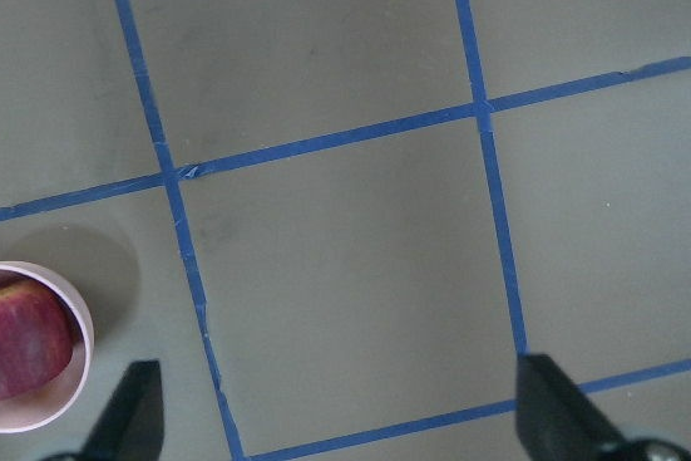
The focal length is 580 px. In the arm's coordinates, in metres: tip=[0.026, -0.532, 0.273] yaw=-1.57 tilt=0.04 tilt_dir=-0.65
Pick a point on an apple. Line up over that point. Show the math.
Apple: pixel (9, 342)
Spot straight below the gripper: (303, 213)
Offset right in the image ≈ -0.193 m
Offset up in the image ≈ -0.069 m
Image right, in the arm's axes = (cos(yaw), sin(yaw)) = (cos(-1.57), sin(-1.57)) = (0.001, -1.000)
Image up, in the arm's axes = (-sin(yaw), cos(yaw)) = (1.000, 0.001)
Move = offset right × image right + offset up × image up = -0.193 × (0.001, -1.000) + (-0.069) × (1.000, 0.001) = (-0.069, 0.193) m
New position = tip + move = (0.026, -0.532) + (-0.069, 0.193) = (-0.043, -0.339) m
Length of the move = √((-0.069)² + 0.193²) = 0.205 m
Lined up already (within 0.02 m)? 0.205 ≥ 0.02, so no
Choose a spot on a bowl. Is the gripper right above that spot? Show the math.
Bowl: pixel (26, 411)
Spot straight below the gripper: (303, 213)
Offset right in the image ≈ -0.197 m
Offset up in the image ≈ -0.129 m
Image right, in the arm's axes = (cos(yaw), sin(yaw)) = (cos(-1.57), sin(-1.57)) = (0.001, -1.000)
Image up, in the arm's axes = (-sin(yaw), cos(yaw)) = (1.000, 0.001)
Move = offset right × image right + offset up × image up = -0.197 × (0.001, -1.000) + (-0.129) × (1.000, 0.001) = (-0.129, 0.197) m
New position = tip + move = (0.026, -0.532) + (-0.129, 0.197) = (-0.103, -0.335) m
Length of the move = √((-0.129)² + 0.197²) = 0.235 m
Lined up (within 0.02 m)? 0.235 ≥ 0.02, so no
